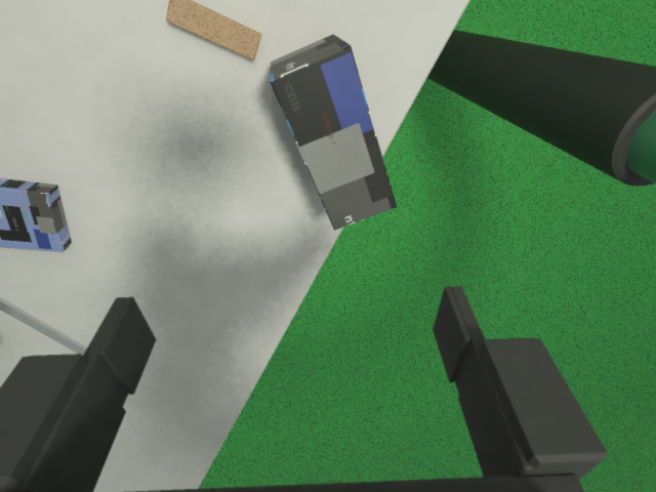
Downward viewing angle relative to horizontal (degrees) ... 54
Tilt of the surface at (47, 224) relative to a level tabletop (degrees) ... 0
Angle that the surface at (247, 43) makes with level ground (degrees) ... 0
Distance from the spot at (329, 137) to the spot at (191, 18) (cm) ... 11.2
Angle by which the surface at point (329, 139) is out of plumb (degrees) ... 90
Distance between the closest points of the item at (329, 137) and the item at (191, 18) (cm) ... 1.0
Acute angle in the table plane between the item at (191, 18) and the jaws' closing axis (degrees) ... 25
